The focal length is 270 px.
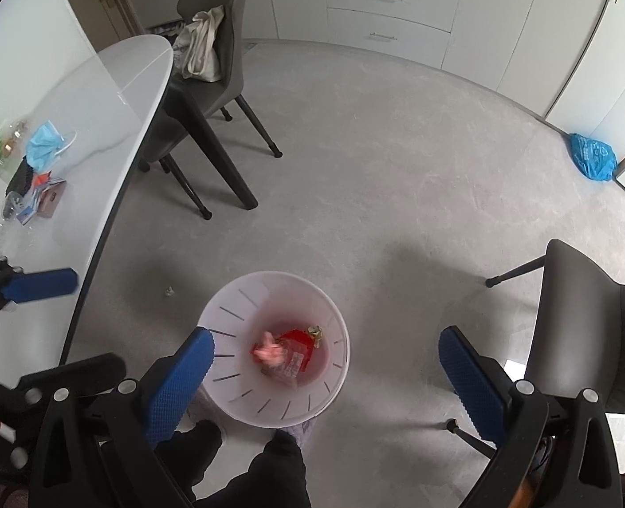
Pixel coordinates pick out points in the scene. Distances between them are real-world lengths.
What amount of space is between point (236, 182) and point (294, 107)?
0.69 m

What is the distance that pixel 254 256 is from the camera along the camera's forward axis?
1012mm

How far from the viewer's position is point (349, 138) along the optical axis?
3.894 feet

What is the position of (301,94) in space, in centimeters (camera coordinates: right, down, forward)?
(-6.7, -88.2, 133.6)

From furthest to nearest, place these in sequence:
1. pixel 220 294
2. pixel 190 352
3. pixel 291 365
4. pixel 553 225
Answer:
pixel 553 225 → pixel 291 365 → pixel 220 294 → pixel 190 352

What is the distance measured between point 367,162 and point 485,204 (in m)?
0.56

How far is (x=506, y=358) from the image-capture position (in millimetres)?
788

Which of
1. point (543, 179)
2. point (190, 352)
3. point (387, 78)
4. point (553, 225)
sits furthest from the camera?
point (387, 78)

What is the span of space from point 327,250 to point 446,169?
67.1 cm

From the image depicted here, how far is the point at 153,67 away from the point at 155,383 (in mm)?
548

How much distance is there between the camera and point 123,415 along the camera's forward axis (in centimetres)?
5.3

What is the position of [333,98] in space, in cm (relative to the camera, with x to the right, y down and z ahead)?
(10.5, -83.9, 130.5)

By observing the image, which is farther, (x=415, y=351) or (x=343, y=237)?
(x=343, y=237)

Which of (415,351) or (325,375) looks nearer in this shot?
(325,375)

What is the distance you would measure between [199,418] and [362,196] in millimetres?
1048

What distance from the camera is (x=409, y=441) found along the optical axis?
731 millimetres

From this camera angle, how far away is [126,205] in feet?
3.84

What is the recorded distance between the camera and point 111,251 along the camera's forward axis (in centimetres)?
108.5

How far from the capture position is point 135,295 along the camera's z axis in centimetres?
99.5

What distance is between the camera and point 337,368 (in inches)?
16.57

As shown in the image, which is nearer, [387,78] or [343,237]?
[343,237]

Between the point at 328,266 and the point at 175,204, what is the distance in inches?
29.69

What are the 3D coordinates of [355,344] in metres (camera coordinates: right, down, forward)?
(0.140, 0.301, 0.872)
